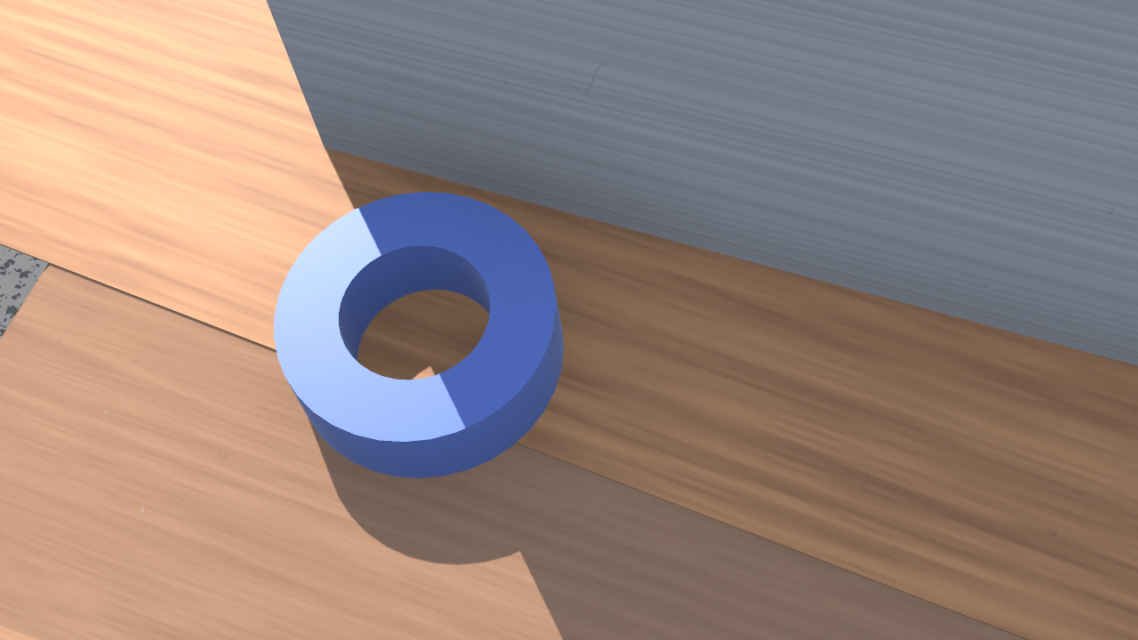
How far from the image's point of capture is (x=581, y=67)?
28.7 cm

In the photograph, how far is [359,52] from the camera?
1.020 feet

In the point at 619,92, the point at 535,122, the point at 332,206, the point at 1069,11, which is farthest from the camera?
the point at 332,206

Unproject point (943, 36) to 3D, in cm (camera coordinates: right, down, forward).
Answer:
(6.2, -4.7, 24.3)

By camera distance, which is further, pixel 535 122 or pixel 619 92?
pixel 535 122

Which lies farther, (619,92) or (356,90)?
(356,90)

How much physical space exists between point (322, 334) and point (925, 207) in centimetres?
12.5

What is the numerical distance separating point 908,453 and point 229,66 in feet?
0.625

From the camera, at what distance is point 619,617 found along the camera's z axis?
29.2cm

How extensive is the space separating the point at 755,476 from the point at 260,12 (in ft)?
0.578

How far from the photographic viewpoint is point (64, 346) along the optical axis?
33.2 cm

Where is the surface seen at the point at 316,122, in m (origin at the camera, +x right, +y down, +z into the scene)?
(-0.059, -0.046, 0.343)

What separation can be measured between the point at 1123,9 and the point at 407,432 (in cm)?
15.3

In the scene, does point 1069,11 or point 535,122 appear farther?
point 535,122

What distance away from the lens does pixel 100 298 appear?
33.8cm

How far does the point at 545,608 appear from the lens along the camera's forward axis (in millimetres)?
294

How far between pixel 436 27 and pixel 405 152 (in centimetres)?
5.3

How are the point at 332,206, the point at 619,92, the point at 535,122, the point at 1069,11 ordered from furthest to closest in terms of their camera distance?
the point at 332,206 > the point at 535,122 > the point at 619,92 > the point at 1069,11

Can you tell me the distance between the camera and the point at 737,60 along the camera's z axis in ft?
0.878

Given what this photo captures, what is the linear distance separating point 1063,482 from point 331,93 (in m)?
0.178

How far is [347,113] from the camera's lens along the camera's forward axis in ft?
1.098

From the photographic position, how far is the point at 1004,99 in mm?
251

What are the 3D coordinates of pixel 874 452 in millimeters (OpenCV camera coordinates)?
(63, 27, 303)
